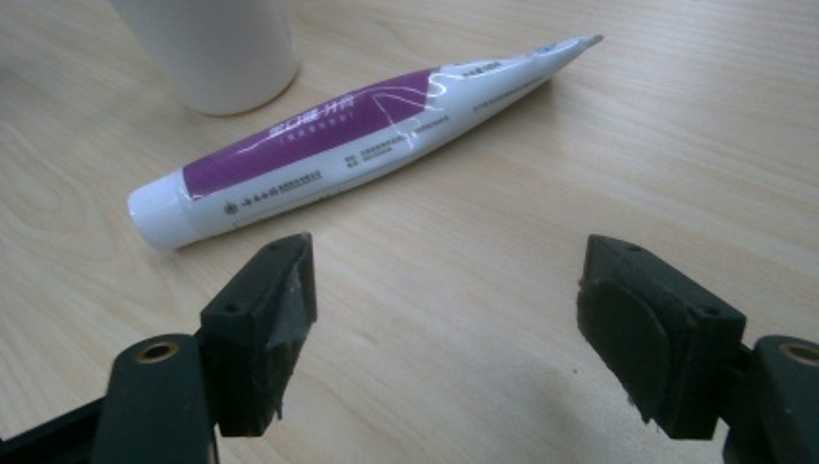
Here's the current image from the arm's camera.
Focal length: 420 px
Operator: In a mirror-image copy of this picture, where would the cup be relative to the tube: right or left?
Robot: right
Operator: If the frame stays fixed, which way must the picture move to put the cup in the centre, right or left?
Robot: right
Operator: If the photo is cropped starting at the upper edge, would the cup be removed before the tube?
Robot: yes
